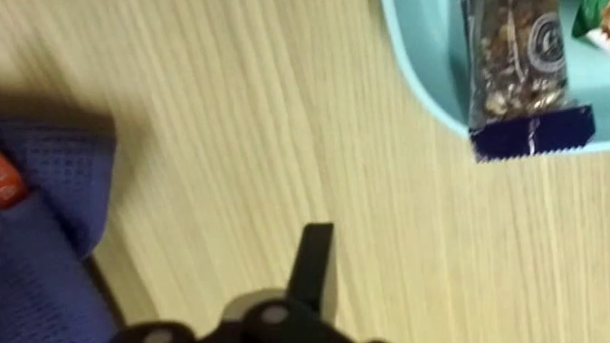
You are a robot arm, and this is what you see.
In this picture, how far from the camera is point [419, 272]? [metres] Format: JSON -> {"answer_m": 0.324}
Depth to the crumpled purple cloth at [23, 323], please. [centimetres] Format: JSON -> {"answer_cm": 29.9}
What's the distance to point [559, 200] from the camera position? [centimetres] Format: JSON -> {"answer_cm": 30.1}
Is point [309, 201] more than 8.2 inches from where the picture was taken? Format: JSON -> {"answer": true}
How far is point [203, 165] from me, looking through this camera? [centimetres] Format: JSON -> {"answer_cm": 29.6}
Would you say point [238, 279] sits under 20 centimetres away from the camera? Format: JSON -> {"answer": false}
